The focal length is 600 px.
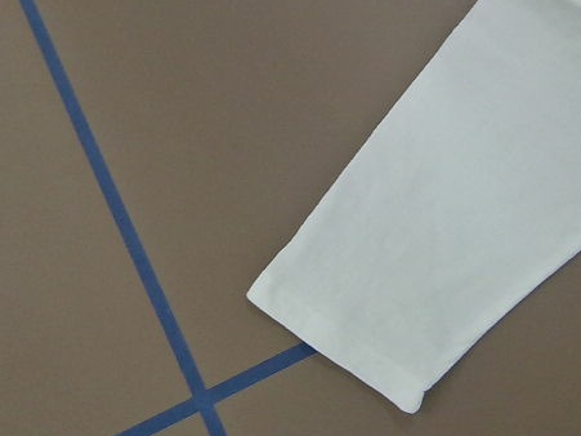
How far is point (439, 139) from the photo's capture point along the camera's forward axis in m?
0.40

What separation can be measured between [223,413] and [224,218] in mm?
125

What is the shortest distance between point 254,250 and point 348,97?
123mm

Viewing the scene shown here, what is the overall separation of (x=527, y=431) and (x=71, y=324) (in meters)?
0.30

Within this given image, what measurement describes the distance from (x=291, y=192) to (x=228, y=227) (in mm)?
48

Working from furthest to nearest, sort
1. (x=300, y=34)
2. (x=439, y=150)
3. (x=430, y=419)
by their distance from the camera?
1. (x=300, y=34)
2. (x=439, y=150)
3. (x=430, y=419)

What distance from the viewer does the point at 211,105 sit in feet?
1.38

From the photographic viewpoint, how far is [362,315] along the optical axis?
384 mm

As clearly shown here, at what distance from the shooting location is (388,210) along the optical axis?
0.39m

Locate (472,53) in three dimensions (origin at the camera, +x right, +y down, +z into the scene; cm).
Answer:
(12.4, -11.2, 40.1)

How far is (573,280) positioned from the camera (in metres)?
0.37

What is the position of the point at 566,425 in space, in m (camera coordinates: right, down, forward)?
(0.169, 0.127, 0.359)

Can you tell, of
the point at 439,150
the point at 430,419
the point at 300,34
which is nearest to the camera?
the point at 430,419

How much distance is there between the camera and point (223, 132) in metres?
0.42

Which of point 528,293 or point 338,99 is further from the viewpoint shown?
point 338,99

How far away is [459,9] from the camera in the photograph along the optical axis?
408mm

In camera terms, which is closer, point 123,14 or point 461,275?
point 461,275

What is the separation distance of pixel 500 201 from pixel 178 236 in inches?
8.45

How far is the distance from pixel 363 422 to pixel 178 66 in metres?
0.27

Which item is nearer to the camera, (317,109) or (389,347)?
(389,347)

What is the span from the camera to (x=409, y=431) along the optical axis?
371 mm

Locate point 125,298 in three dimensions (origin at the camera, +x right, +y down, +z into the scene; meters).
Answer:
(-0.109, 0.053, 0.407)

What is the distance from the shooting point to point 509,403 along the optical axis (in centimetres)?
36.5
